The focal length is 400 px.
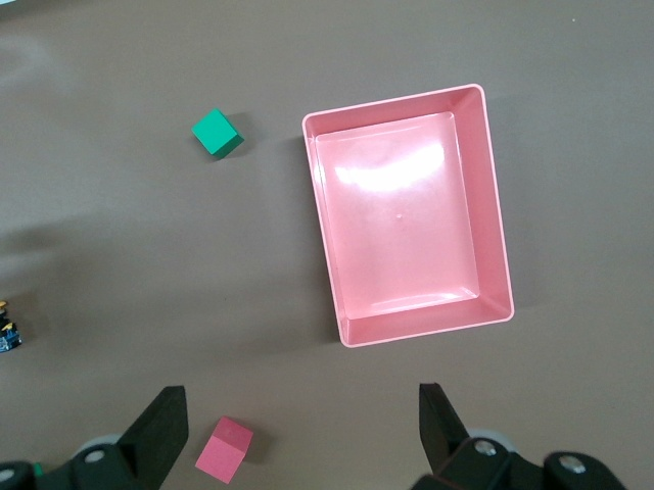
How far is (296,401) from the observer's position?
65.9 centimetres

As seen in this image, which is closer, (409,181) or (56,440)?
(409,181)

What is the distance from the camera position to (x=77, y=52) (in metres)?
0.607

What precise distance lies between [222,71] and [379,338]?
465 millimetres

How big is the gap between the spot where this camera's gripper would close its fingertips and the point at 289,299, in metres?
0.481

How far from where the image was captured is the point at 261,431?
2.182 ft

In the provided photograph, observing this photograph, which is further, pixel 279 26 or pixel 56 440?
pixel 56 440

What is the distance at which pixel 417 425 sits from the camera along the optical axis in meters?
0.658

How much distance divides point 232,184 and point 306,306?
0.228 meters

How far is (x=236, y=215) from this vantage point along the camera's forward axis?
62.9 centimetres

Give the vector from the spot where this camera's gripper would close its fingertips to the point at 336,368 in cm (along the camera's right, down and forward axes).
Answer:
(2.2, 14.1, 48.8)

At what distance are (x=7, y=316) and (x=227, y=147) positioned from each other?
46.9 centimetres

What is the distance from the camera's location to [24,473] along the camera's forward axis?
3.81 inches

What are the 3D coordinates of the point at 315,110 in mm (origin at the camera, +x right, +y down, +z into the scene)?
(-22, -210, 609)

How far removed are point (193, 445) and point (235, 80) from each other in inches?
23.89

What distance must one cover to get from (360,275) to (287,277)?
116 millimetres

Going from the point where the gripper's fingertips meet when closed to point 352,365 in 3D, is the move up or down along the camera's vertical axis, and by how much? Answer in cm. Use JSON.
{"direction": "down", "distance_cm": 13.7}

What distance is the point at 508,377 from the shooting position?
64.6cm

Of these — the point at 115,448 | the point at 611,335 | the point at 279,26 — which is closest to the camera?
the point at 115,448

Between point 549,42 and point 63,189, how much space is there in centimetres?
79.0

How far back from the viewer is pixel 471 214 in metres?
0.610

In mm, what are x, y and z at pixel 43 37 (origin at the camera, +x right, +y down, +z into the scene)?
(-442, -324, 606)

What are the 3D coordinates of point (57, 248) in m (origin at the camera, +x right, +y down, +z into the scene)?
(-0.444, 0.003, 0.640)

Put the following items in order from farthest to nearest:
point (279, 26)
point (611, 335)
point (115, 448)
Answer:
point (611, 335), point (279, 26), point (115, 448)

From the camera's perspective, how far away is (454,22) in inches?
23.27

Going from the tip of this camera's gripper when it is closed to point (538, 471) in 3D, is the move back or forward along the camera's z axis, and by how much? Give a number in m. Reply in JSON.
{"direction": "back", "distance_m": 0.062}

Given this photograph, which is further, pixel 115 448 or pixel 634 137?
pixel 634 137
